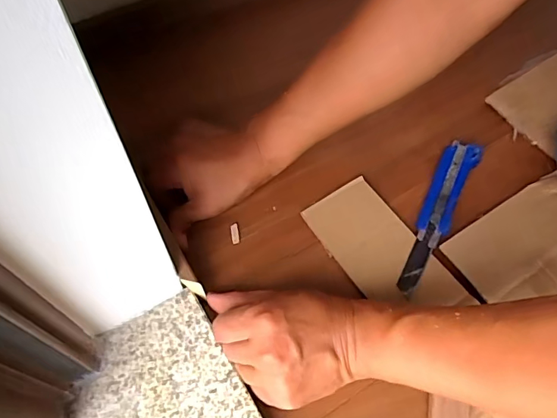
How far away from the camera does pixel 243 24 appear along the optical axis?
593mm

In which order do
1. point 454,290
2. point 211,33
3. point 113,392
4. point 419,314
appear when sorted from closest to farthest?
point 419,314
point 113,392
point 454,290
point 211,33

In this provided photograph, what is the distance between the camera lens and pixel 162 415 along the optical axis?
1.163 feet

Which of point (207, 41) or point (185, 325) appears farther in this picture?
point (207, 41)

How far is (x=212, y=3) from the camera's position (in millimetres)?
574

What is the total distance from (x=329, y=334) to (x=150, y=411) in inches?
5.94

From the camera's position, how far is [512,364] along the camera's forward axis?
0.268m

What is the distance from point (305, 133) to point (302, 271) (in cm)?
13.1

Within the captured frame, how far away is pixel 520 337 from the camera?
267mm

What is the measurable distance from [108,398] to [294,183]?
265mm

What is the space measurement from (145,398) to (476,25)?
1.282 ft

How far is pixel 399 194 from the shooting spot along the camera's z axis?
0.486 meters

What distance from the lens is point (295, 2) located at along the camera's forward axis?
61.5 centimetres

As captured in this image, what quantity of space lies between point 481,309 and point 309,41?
1.451ft

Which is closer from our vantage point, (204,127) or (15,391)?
(15,391)

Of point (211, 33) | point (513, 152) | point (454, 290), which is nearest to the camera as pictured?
point (454, 290)

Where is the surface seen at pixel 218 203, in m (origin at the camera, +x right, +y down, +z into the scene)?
(-0.059, -0.006, 0.447)

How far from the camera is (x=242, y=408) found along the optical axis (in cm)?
35.9

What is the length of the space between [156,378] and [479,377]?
0.788 ft

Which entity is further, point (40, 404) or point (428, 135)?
point (428, 135)

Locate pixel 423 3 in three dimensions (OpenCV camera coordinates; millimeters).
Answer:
(109, -154, 344)

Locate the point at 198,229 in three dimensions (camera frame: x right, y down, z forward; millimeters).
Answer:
(-80, 20, 457)

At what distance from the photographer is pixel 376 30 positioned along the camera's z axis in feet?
1.175
